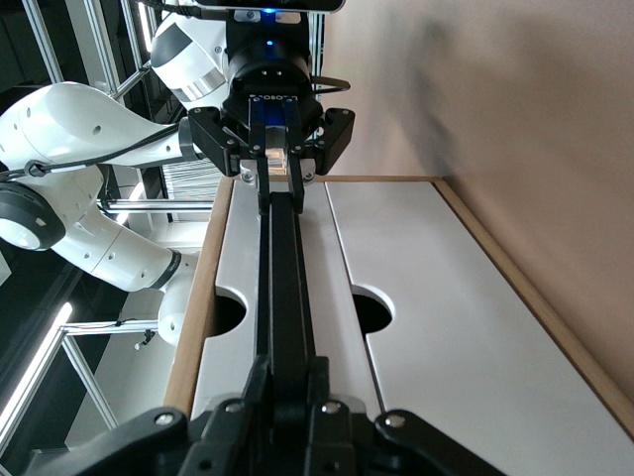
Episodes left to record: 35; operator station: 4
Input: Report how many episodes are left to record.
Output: There are 35 episodes left to record.
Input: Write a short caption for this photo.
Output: White robot arm and black gripper by pale panels
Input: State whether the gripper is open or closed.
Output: It looks closed.
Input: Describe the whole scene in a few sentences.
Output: A black gripper reaches in front of pale panels with wooden edges and dark rounded cutouts. A white robot arm with dark joints is on the left, among metal frame bars and bright strip lights. A plain brownish surface fills the right side.
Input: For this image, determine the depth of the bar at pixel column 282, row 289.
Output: Depth: 18.0 cm.
